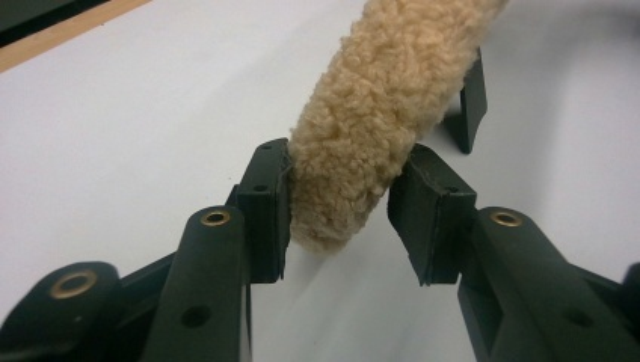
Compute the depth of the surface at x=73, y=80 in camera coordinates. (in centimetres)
27.7 centimetres

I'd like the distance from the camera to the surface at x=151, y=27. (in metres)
0.338 metres

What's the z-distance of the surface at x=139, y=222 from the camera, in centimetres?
18.2 centimetres

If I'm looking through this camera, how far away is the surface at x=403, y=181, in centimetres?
10.1 centimetres

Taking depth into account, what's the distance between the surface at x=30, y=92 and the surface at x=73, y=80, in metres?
0.031 metres

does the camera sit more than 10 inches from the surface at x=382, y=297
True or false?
False

